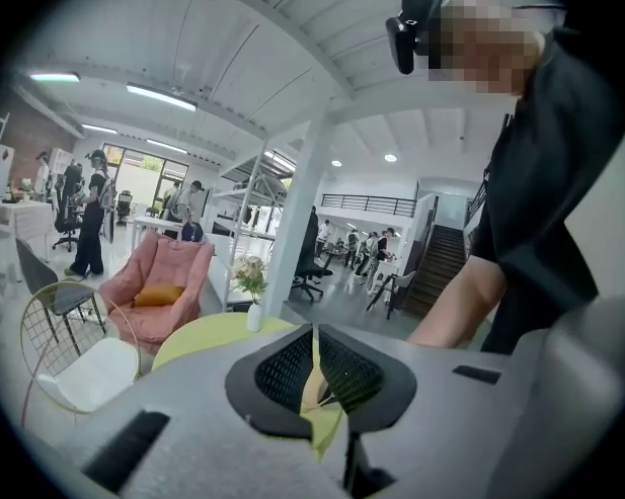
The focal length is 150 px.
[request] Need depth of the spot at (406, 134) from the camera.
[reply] About 449.5 cm.
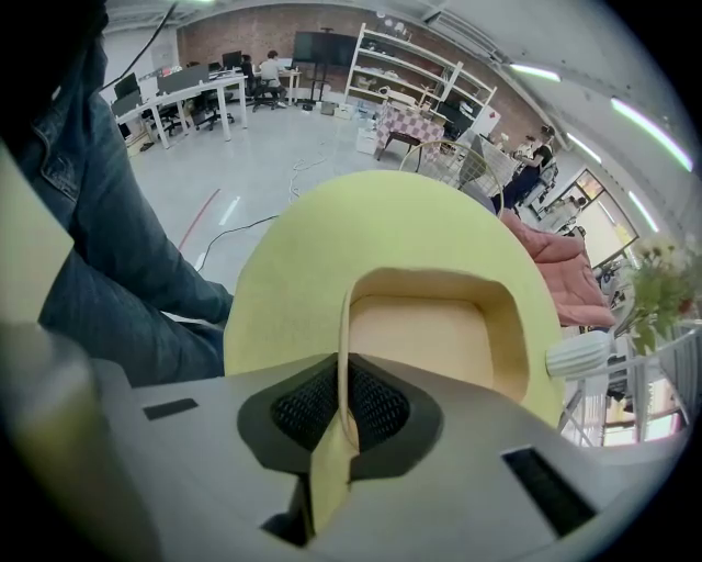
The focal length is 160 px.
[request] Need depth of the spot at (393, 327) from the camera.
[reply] About 13.3 cm.
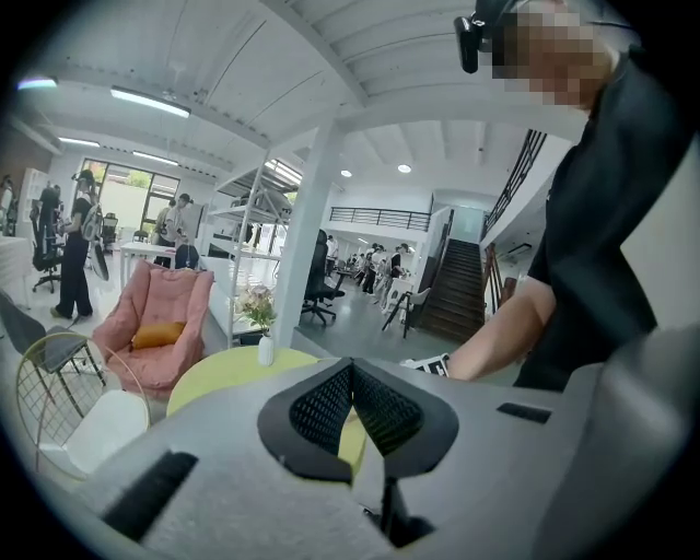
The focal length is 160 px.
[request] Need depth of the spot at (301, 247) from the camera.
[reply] About 161.3 cm.
